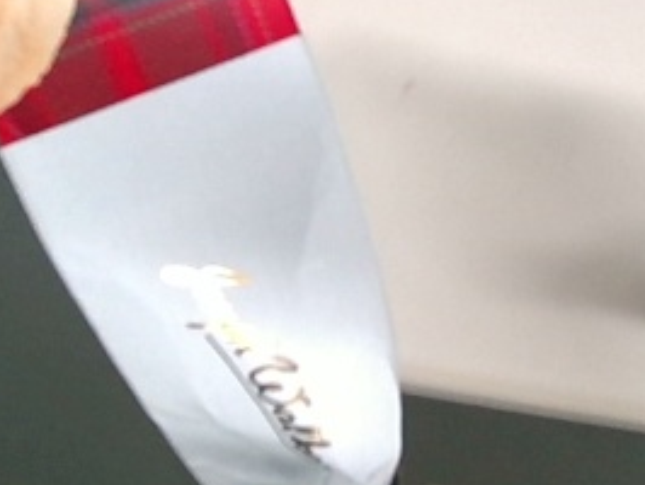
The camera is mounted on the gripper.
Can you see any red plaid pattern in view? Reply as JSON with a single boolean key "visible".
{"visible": true}
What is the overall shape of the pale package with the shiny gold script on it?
Long and flat, tapering downward
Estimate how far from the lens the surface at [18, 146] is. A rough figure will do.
12 cm
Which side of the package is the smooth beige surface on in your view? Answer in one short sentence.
The smooth beige surface is to the right of the package.
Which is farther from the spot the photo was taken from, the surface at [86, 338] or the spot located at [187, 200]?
The surface at [86, 338]
